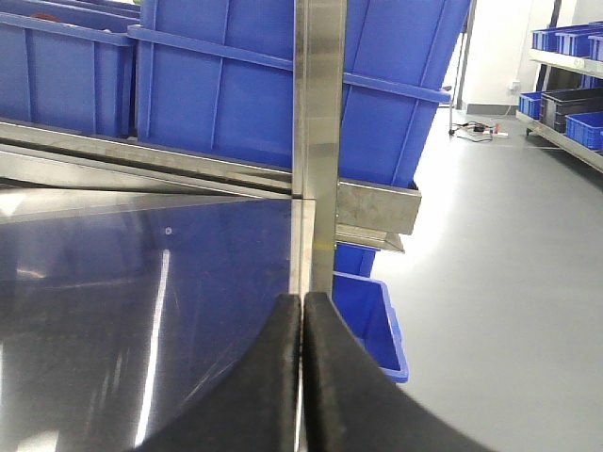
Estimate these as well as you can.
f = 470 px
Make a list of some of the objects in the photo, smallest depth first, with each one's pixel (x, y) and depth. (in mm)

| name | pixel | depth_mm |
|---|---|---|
| metal shelf rack | [334, 208] | 661 |
| blue plastic bin | [215, 77] | 694 |
| blue plastic bin | [64, 66] | 695 |
| blue plastic bin | [364, 304] | 1256 |
| blue plastic bin | [586, 129] | 3164 |

